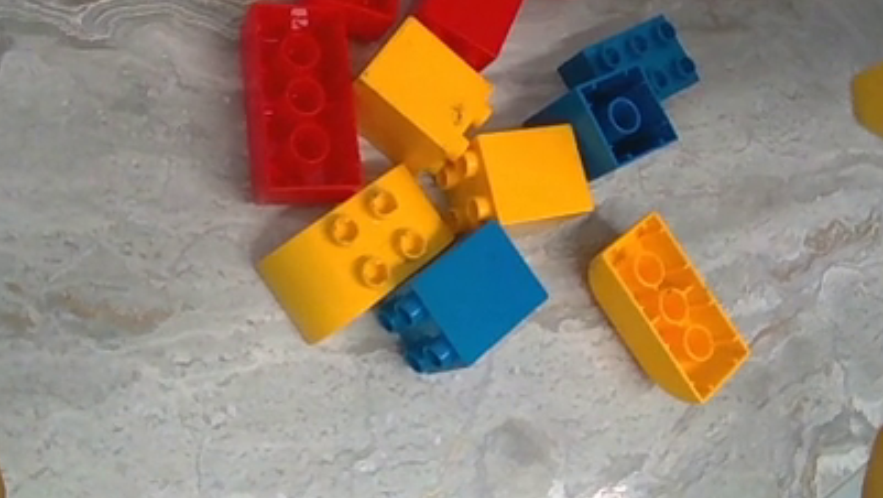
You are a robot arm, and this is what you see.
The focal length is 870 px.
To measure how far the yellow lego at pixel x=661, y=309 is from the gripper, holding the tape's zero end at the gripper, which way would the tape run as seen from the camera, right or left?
right

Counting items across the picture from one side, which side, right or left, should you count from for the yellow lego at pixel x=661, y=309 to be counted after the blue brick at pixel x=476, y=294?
left

